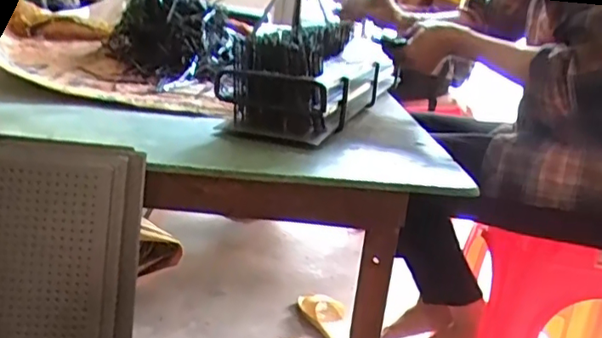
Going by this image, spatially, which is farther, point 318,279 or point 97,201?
point 318,279

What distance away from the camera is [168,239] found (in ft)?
4.092

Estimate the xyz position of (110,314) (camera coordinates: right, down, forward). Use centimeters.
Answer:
(-19.3, 14.8, 56.2)

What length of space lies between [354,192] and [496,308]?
540mm

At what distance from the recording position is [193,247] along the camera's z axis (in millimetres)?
1557

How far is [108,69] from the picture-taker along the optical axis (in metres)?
1.074

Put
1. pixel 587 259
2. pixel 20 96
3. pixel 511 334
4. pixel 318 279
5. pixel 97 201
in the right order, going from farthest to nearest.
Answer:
pixel 318 279, pixel 511 334, pixel 587 259, pixel 20 96, pixel 97 201

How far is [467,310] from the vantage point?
1.061m

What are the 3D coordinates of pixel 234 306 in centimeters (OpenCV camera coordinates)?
(-17.0, 35.0, 141.5)

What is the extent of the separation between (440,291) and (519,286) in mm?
215

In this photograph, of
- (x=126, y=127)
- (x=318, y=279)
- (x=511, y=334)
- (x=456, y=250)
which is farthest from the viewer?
(x=318, y=279)

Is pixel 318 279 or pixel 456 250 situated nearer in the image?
pixel 456 250

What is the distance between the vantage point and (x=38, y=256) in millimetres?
543

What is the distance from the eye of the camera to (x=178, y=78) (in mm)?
1051

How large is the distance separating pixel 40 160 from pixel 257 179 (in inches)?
8.51

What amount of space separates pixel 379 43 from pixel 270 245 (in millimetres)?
958

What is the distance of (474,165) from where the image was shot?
1042 mm

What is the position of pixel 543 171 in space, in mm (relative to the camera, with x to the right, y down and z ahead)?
(350, 4, 801)

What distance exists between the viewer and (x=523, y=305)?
95.4cm

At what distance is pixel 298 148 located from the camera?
70.9 cm

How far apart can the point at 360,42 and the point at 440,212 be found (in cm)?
35.0

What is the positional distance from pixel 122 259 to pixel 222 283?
3.178 ft
